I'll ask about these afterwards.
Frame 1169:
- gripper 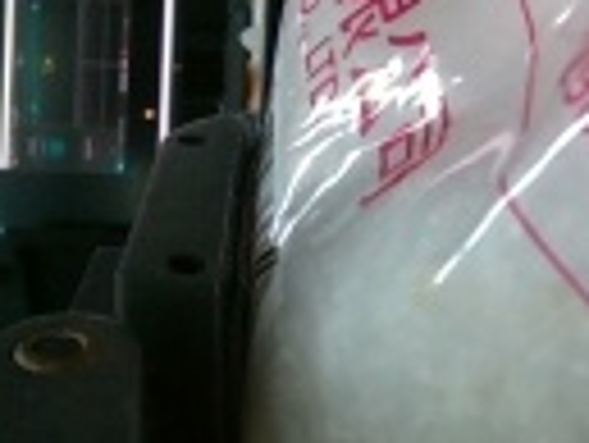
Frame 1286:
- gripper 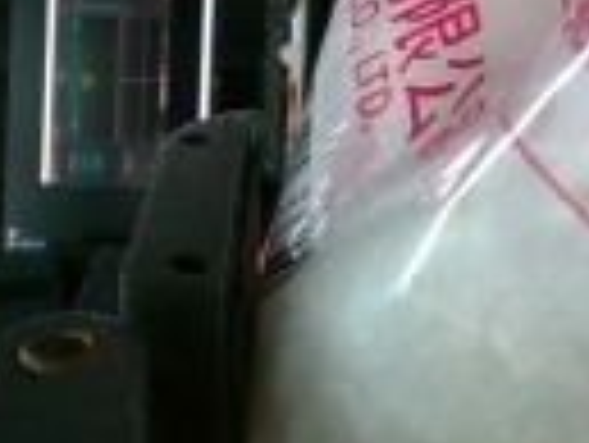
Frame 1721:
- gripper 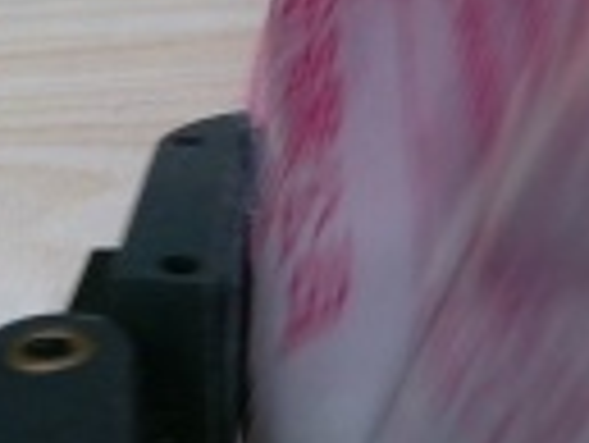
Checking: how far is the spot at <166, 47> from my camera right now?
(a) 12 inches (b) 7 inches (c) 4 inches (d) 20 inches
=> b
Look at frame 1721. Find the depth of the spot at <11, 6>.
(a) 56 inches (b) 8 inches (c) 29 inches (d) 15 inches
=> b
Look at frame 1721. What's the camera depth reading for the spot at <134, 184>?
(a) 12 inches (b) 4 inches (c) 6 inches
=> c
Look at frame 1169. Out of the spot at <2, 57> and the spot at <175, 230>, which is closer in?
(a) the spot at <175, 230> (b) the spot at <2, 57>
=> a
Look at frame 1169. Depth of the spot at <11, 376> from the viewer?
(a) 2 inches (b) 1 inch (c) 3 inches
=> c
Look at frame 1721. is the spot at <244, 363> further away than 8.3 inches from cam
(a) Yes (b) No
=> b
